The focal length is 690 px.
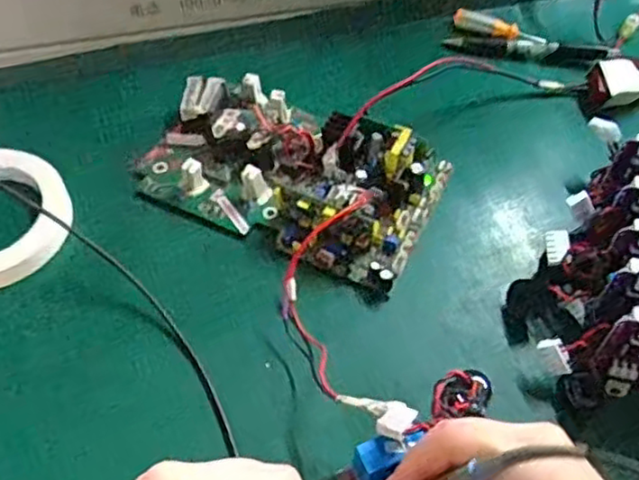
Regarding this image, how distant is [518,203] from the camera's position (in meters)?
0.500

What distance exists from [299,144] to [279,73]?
4.86 inches

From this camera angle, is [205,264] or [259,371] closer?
[259,371]

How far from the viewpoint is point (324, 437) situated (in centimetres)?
38.3

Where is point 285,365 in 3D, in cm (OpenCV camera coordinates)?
(-1.9, 7.5, 41.1)

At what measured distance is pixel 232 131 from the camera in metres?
0.477

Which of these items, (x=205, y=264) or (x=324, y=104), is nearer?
(x=205, y=264)

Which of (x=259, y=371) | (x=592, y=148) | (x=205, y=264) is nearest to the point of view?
(x=259, y=371)

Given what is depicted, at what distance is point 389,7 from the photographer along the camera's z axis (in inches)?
22.75

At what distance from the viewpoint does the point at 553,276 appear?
42.0cm

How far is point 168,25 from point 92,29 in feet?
0.180

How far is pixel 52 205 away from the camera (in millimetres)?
469

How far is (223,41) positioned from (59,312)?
9.88 inches

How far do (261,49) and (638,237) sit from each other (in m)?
0.335

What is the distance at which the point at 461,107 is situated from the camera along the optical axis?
0.547 metres

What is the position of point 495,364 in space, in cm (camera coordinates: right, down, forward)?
(10.9, 7.7, 41.5)

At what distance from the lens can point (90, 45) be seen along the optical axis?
0.543m

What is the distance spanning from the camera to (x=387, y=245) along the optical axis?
0.452m

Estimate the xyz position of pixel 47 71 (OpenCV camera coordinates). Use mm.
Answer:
(-206, -129, 548)

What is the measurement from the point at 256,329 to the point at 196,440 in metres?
0.074

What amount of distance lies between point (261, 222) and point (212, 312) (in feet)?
0.230

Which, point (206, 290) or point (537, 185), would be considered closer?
point (206, 290)

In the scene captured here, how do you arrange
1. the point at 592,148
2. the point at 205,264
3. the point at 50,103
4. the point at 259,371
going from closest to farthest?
the point at 259,371, the point at 205,264, the point at 592,148, the point at 50,103
